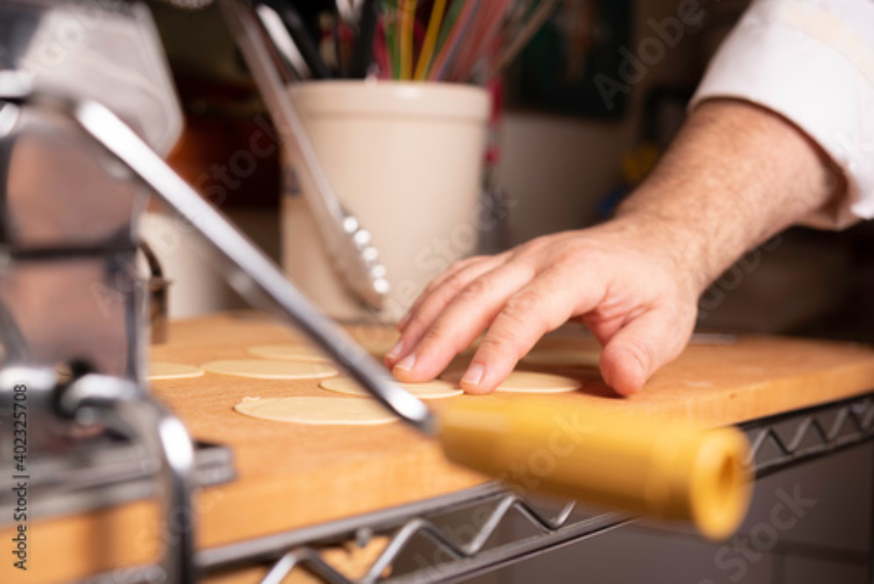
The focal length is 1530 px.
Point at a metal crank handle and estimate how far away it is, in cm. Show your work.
Position in the image: (247, 263)
Endpoints: (72, 105), (429, 431)
Size in the image = √((429 - 72)² + (431 - 105)²) = 483 px
True size ≈ 15.7 cm
Depth = focal length · true size / size in the image = 1530 · 15.7 / 483 = 49.7 cm
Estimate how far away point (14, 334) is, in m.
0.501
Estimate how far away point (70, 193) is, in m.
0.523
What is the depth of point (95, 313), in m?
0.524
